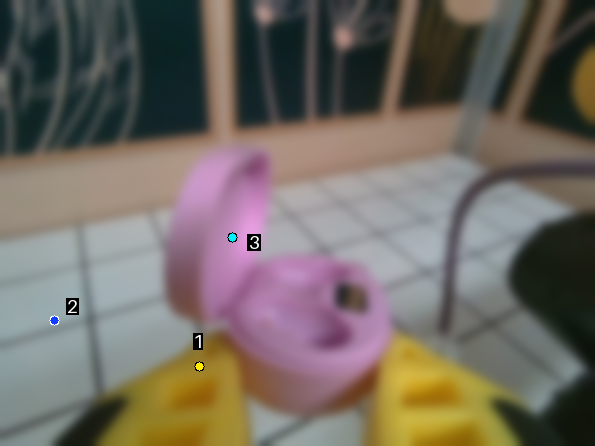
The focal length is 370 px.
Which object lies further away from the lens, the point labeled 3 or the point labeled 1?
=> The point labeled 3
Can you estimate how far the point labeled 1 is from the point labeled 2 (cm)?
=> 40.0 cm
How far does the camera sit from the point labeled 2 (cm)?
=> 38.7 cm
